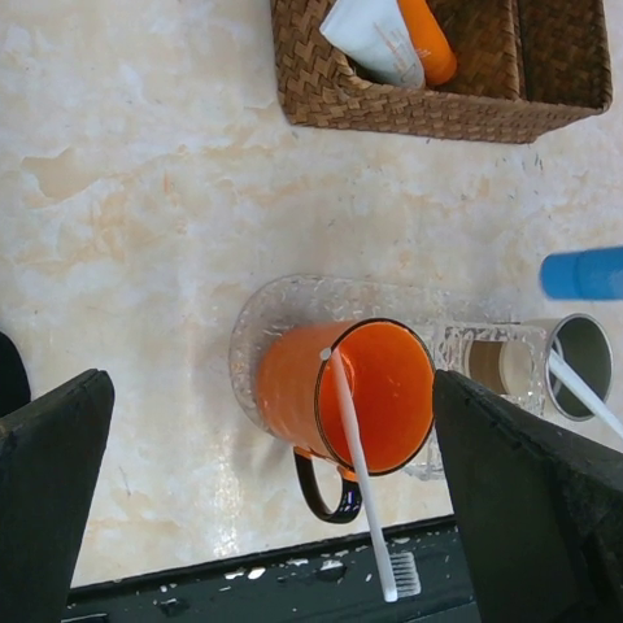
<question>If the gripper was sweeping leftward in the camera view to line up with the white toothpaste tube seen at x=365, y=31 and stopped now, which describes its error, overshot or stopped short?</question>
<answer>Overshot</answer>
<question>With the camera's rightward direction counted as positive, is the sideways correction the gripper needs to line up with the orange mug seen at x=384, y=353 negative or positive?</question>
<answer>Positive</answer>
